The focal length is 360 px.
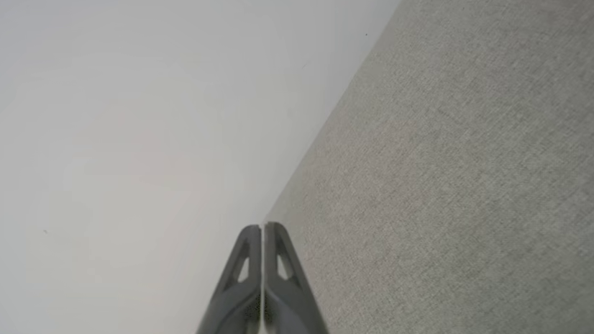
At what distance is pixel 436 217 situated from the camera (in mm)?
213

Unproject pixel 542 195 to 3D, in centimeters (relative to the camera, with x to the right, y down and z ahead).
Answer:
(10.7, 1.3, 16.6)

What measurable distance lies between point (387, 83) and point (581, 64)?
0.16 metres

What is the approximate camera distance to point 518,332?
156 millimetres

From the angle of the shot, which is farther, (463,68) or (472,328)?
(463,68)

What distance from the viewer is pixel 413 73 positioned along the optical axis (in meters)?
0.29

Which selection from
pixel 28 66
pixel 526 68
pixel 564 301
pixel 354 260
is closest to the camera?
pixel 564 301

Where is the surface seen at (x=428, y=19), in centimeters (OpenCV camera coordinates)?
(10.6, -12.1, 30.4)

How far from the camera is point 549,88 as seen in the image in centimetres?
18.2

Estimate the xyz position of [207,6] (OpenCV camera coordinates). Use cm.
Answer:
(-11.4, -20.4, 44.2)

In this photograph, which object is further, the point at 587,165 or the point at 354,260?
the point at 354,260

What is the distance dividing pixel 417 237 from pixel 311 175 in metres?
0.18

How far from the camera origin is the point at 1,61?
0.40 m

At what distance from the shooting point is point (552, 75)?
7.21 inches

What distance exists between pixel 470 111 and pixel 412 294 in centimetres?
11.1

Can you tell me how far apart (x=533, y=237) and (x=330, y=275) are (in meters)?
0.15

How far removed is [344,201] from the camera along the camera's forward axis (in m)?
0.30

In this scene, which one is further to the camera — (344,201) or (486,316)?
(344,201)

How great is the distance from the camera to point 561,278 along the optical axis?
0.490 ft

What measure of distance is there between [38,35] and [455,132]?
0.47 meters

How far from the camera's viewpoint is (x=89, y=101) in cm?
45.2

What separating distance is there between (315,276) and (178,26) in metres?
0.35

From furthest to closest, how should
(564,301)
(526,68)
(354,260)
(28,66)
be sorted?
(28,66), (354,260), (526,68), (564,301)
